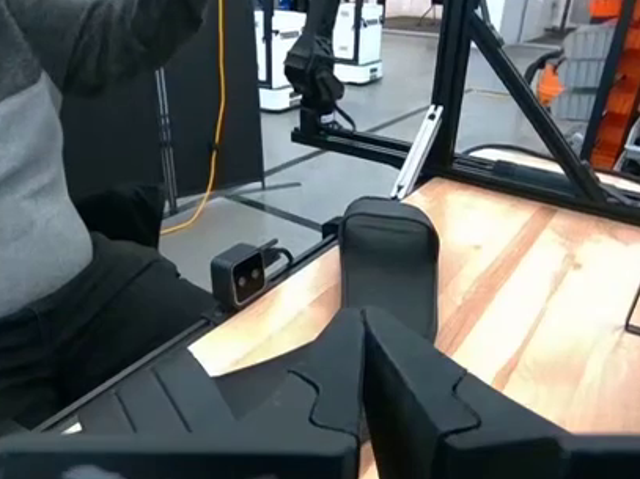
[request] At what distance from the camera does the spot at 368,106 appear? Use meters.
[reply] 3.539 meters
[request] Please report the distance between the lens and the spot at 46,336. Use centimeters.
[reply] 67.7 centimeters
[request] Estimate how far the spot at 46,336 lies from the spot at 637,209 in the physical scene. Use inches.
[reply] 30.8 inches
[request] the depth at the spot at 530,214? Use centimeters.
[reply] 66.0 centimeters
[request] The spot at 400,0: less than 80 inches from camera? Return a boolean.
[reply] false
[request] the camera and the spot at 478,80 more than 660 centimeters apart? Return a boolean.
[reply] false
